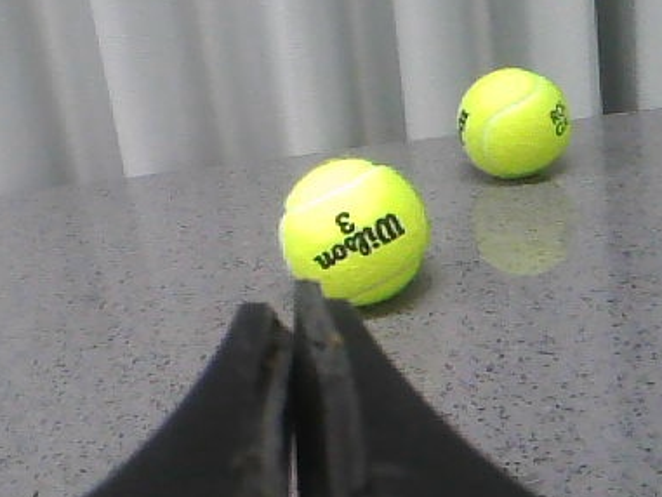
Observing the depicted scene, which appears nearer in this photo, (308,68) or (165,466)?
(165,466)

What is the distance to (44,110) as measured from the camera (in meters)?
0.670

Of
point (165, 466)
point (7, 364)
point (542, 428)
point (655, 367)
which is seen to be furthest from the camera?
point (7, 364)

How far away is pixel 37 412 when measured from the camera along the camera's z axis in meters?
0.353

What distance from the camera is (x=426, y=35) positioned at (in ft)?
2.079

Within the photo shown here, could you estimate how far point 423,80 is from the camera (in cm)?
64.8

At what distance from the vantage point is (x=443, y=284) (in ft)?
1.348

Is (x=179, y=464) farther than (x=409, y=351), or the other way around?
(x=409, y=351)

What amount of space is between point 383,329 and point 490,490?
0.303 meters

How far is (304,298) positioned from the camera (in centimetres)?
12.4

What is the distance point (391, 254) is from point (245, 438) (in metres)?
0.293

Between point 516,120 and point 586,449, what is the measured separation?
0.262 meters

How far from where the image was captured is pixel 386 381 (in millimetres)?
95

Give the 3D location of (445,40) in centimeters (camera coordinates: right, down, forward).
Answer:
(8.7, -15.8, 64.1)

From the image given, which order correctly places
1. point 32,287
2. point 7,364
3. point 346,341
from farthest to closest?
point 32,287
point 7,364
point 346,341

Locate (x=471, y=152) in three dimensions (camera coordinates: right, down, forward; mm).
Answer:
(88, -60, 533)

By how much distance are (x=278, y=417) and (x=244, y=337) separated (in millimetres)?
15

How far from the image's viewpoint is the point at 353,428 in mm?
85

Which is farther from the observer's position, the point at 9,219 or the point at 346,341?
the point at 9,219

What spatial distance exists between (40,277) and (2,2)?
0.259m

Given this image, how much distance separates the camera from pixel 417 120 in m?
0.662

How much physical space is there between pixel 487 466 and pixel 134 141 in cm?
61.4

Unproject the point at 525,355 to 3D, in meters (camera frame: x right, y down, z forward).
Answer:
(0.075, 0.041, 0.341)
